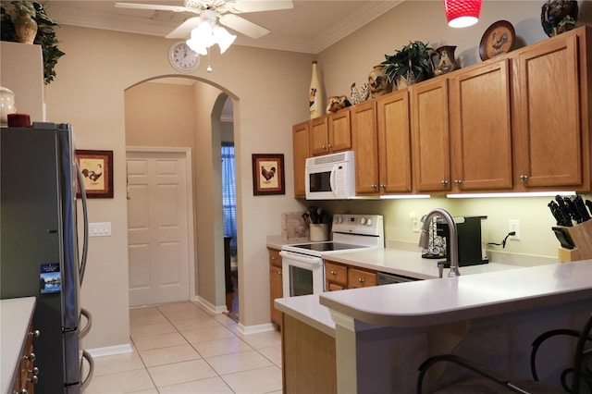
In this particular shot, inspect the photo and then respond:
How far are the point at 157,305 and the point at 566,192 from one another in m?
5.14

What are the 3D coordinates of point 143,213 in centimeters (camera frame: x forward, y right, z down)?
(603, -205, 22)

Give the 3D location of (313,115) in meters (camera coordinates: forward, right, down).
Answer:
(4.53, 0.17, -0.83)

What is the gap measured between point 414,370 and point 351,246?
276 cm

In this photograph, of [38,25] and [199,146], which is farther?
[199,146]

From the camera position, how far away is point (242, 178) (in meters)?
4.59

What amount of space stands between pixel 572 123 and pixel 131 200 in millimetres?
5189

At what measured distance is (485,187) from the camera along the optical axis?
8.60 feet

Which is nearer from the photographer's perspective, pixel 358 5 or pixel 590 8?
pixel 590 8

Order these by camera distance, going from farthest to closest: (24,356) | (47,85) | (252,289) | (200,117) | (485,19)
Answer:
(200,117) > (252,289) > (47,85) > (485,19) > (24,356)

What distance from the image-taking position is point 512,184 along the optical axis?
246 cm

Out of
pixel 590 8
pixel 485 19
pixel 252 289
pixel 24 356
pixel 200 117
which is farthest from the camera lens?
pixel 200 117

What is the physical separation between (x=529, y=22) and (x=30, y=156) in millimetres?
2853

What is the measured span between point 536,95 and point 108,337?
150 inches

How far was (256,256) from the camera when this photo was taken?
466 cm

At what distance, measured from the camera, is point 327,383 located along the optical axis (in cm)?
158

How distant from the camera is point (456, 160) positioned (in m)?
2.83

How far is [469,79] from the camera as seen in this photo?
2.73 meters

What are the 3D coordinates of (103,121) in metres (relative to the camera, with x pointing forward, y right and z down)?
(4.05, -1.74, -0.68)

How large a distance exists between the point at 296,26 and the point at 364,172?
67.9 inches

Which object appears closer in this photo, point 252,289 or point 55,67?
point 55,67

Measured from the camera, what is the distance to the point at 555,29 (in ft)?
7.64

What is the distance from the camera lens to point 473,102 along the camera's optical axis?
2.71 m
